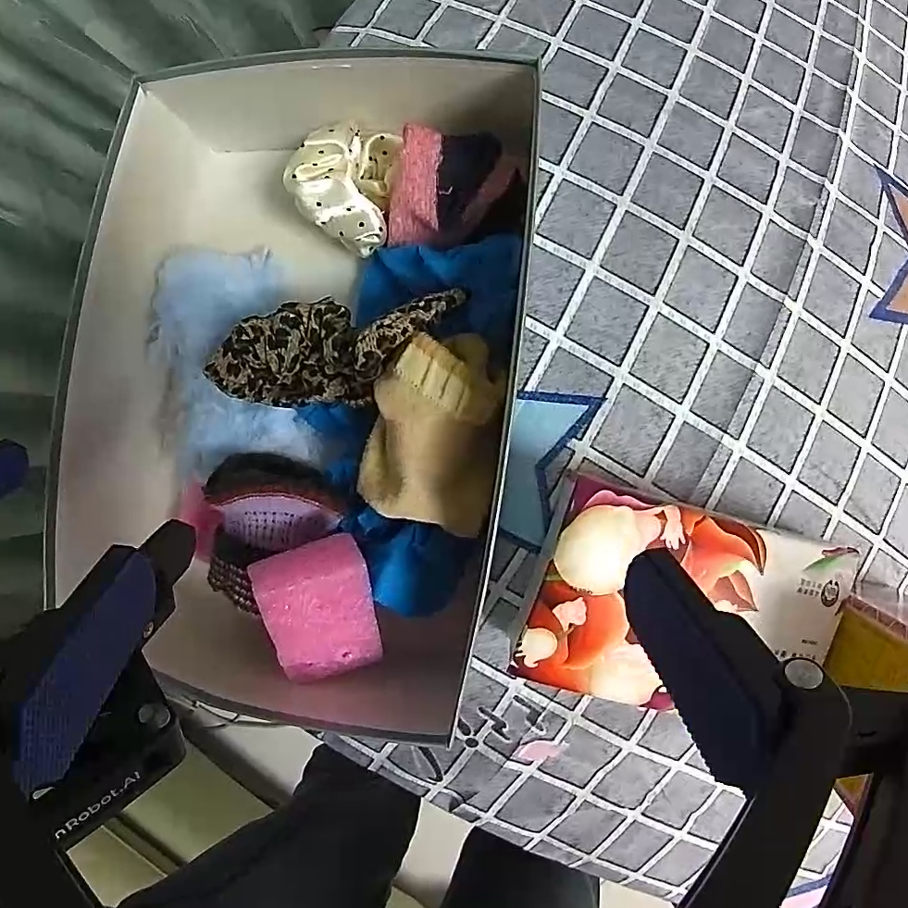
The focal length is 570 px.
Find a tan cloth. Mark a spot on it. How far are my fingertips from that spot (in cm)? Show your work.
Where the fingertips would meet: at (391, 543), depth ≈ 12.9 cm
Tan cloth: at (429, 462), depth ≈ 22.3 cm
Ahead = object depth − fingertip depth = 22.3 − 12.9 = 9.4 cm
Right of the fingertips ≈ 1.6 cm
Down from the fingertips ≈ -0.7 cm
Distance = √(ahead² + right² + down²) = √(9.4² + 1.6² + (-0.7)²) = 9.6 cm
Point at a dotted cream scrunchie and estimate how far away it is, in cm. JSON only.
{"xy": [342, 165], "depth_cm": 25.2}
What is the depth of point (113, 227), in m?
0.250
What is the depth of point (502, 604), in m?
0.276
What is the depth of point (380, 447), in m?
0.237
